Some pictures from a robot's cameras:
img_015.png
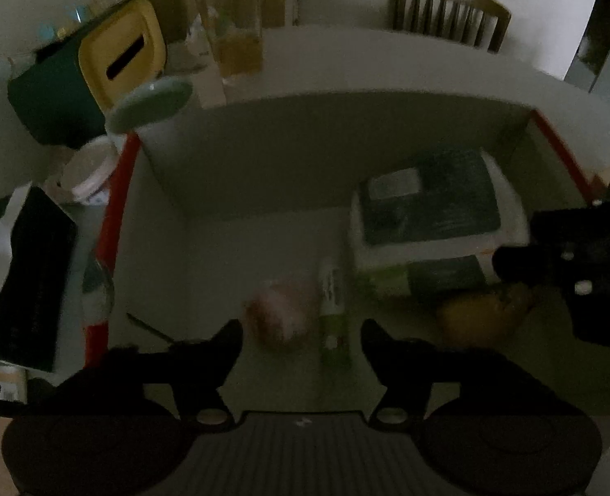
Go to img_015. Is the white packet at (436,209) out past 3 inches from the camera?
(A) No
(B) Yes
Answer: B
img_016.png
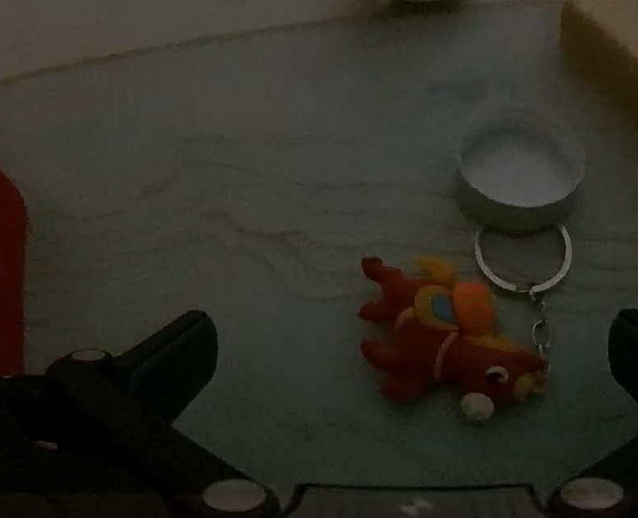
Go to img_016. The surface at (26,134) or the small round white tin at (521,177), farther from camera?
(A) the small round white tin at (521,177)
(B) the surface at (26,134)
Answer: B
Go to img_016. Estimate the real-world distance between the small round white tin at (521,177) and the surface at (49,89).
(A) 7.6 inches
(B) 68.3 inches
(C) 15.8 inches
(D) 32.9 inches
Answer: A
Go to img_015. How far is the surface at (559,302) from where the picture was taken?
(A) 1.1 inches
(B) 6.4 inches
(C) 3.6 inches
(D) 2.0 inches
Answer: B
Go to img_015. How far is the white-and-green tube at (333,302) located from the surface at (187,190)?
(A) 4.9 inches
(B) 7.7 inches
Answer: A
